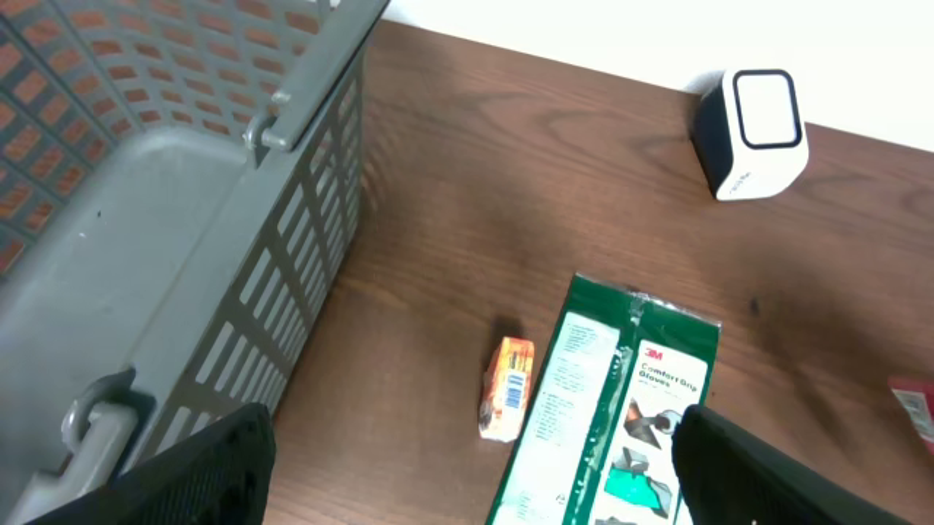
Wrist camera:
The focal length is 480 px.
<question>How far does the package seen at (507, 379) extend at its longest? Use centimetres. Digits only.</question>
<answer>7.7</answer>
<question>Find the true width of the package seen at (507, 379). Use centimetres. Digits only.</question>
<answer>3.4</answer>
